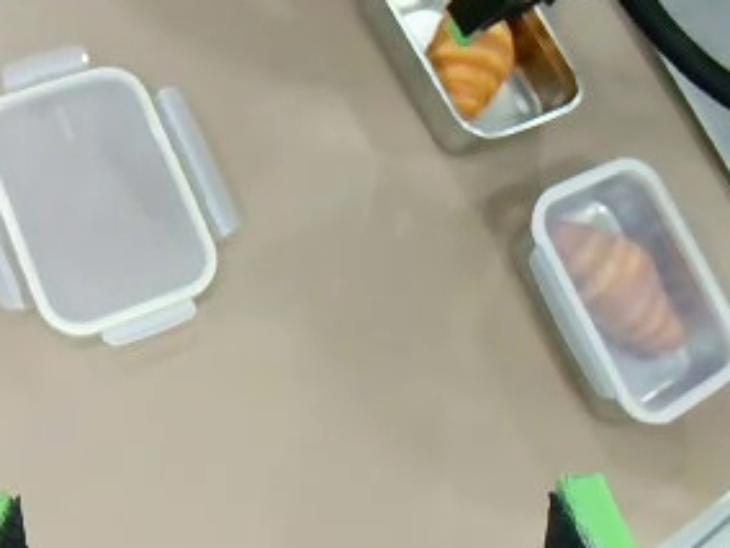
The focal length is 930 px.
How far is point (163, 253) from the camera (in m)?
0.636
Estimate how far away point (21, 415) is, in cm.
58.2
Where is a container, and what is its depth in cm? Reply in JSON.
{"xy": [623, 196], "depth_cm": 71.6}
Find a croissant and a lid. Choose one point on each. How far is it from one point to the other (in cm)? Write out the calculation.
Croissant: pixel (615, 276), depth ≈ 68.3 cm
Lid: pixel (114, 248), depth ≈ 62.9 cm
Difference across the image ≈ 36.9 cm
Depth difference = 68.3 - 62.9 = 5.4 cm
Total distance = √(difference across the image² + depth difference²) = √(36.9² + 5.4²) = 37.3 cm
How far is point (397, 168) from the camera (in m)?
0.710
